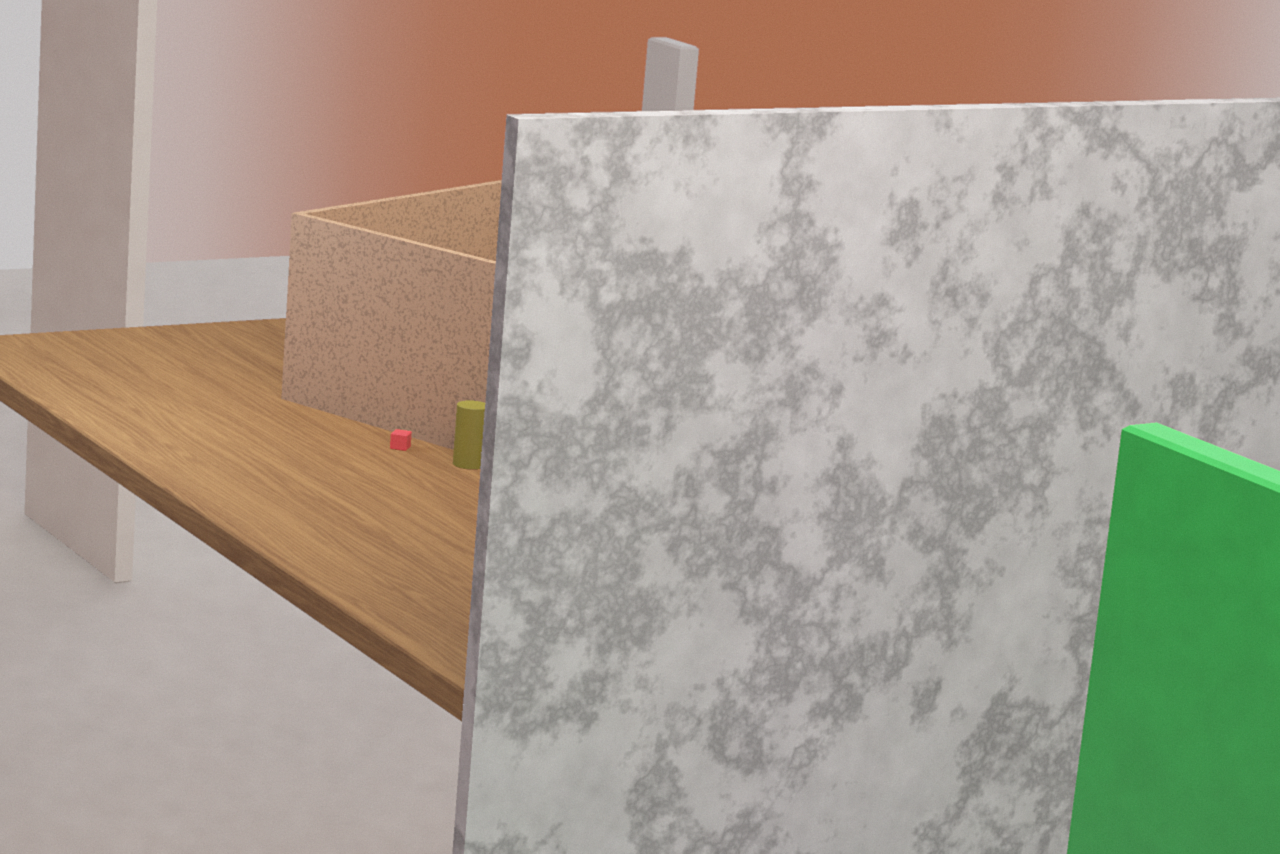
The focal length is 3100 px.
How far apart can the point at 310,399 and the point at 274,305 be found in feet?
14.340

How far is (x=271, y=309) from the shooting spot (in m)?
7.851

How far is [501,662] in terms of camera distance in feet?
8.784

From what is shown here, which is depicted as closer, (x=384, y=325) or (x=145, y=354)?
(x=384, y=325)

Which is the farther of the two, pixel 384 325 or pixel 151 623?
pixel 151 623

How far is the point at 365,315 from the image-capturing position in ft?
11.469

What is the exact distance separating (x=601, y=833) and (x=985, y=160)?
70.2cm

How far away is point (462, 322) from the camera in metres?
3.411

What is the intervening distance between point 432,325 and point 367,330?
0.098 metres

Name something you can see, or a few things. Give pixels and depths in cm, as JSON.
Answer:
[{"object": "block", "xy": [400, 440], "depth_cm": 342.4}]

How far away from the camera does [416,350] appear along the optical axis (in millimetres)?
3458

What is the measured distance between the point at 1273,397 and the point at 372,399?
1021 mm

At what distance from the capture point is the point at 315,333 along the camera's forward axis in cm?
354.7

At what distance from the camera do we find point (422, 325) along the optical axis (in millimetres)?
3447

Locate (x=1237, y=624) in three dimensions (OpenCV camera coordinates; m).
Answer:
(0.448, 0.148, 2.324)

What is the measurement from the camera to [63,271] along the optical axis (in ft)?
18.966

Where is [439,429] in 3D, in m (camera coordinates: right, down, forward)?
(-0.223, 0.003, 3.457)

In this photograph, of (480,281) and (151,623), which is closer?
(480,281)
